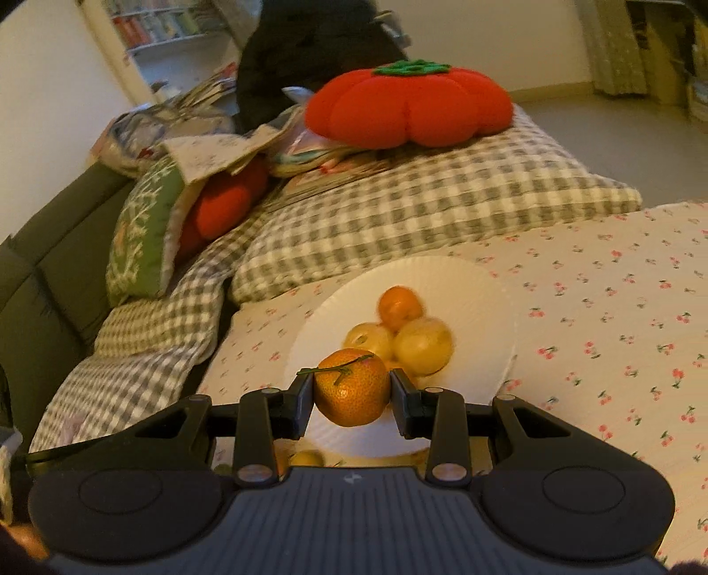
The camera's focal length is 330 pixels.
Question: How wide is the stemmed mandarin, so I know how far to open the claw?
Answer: 3.4 cm

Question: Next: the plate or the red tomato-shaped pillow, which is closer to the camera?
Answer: the plate

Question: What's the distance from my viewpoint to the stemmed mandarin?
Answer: 12.7 cm

